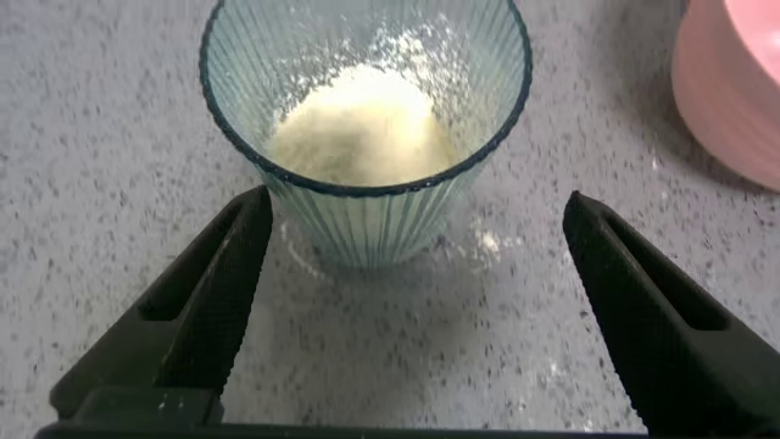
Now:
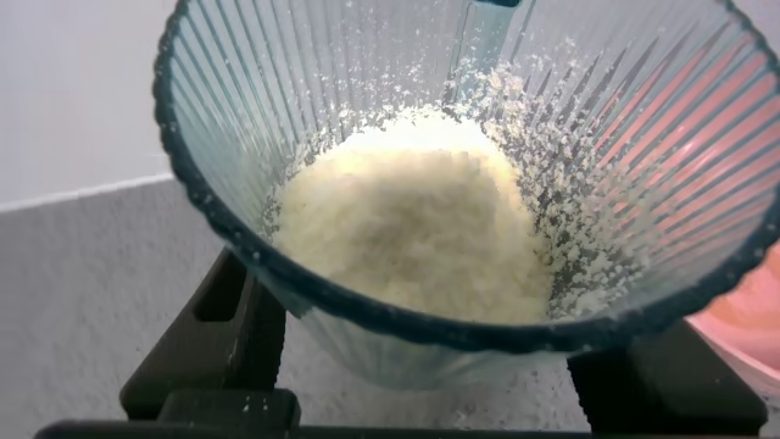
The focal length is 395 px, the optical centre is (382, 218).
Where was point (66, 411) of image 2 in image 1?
out of view
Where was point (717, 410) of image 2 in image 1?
on the gripper
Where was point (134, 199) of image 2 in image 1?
out of view
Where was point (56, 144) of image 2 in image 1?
out of view
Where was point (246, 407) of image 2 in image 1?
on the gripper
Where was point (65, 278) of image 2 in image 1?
out of view
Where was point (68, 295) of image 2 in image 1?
out of view
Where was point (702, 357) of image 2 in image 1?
on the gripper
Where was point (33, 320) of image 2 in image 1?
out of view
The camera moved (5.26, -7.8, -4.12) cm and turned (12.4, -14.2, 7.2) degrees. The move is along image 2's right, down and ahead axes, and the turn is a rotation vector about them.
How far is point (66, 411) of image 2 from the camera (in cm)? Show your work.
Match in image 1: out of view, so can't triangulate
Estimated depth: about 28.4 cm
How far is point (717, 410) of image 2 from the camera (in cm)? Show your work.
Match in image 1: it moves with the camera, so can't triangulate
Estimated depth: about 6.4 cm
